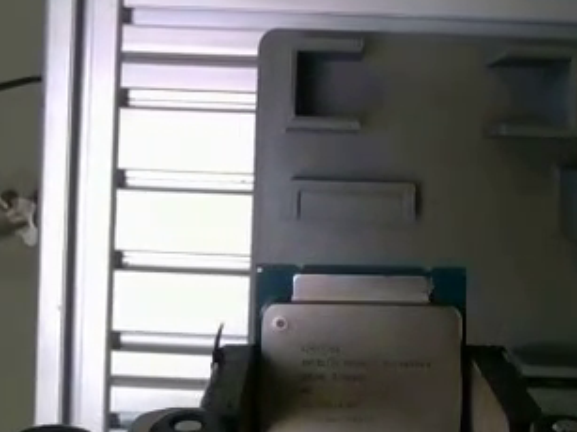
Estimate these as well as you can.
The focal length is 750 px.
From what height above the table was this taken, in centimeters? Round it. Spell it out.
thirty-six centimetres
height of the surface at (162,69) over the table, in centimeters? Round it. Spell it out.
zero centimetres
